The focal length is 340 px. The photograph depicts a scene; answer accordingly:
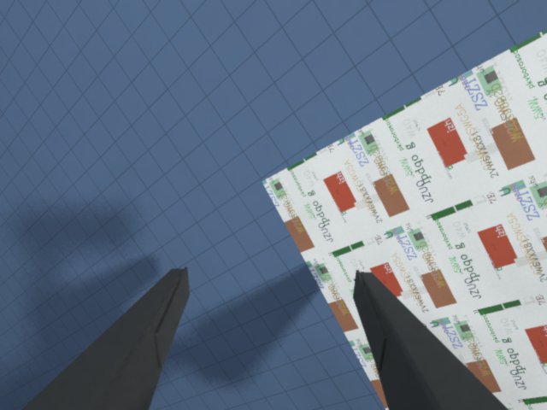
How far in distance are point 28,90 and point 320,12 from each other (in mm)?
192

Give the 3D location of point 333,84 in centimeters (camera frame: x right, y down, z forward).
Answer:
(2.7, -5.4, 15.6)

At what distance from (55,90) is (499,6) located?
23.6cm

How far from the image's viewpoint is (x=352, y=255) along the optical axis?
6.93 inches

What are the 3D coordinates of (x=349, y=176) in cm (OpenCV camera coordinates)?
(3.6, -1.4, 16.5)

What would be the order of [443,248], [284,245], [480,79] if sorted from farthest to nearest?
[284,245]
[443,248]
[480,79]

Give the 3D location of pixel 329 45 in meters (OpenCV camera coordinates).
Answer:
(0.025, -0.070, 0.152)

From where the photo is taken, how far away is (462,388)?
0.273 feet

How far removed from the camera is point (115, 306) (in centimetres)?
25.2

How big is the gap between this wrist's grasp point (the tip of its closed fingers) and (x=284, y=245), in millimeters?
40

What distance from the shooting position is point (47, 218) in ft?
0.82

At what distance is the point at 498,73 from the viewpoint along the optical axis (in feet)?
0.44

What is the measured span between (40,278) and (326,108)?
0.26 meters

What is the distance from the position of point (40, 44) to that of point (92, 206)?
102 mm

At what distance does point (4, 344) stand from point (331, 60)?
0.38 metres

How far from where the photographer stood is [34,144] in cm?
23.4

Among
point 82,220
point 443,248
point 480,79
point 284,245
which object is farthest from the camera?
point 82,220

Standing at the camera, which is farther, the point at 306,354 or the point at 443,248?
the point at 306,354

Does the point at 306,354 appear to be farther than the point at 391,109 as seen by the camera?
Yes

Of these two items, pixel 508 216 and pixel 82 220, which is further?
pixel 82 220

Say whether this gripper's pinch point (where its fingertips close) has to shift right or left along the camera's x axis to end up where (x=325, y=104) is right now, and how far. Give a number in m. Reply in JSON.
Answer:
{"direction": "right", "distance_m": 0.025}

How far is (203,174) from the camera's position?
0.636 feet

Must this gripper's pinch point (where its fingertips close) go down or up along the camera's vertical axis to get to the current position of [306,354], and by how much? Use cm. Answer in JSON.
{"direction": "down", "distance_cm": 5.5}

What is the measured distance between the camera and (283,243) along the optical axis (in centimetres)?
18.9

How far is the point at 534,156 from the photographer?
0.14m

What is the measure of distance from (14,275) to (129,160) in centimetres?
17.1

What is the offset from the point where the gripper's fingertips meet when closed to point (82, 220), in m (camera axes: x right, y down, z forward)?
(-0.131, -0.023, 0.088)
